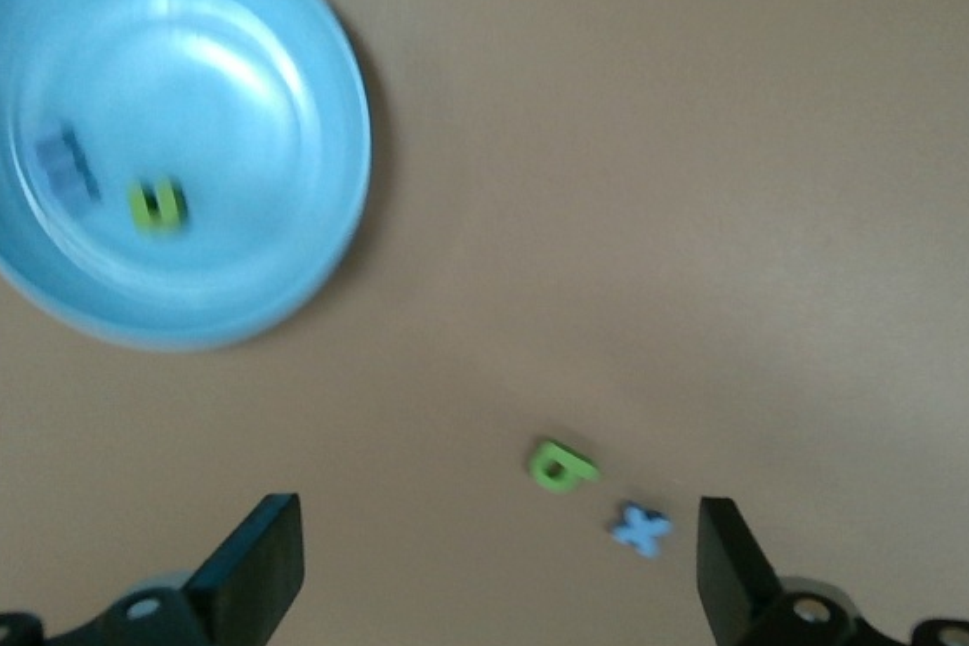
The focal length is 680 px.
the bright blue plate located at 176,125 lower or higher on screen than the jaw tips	higher
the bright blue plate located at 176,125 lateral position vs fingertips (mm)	171 left
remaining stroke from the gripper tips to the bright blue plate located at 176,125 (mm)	177
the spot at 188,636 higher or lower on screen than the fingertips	lower
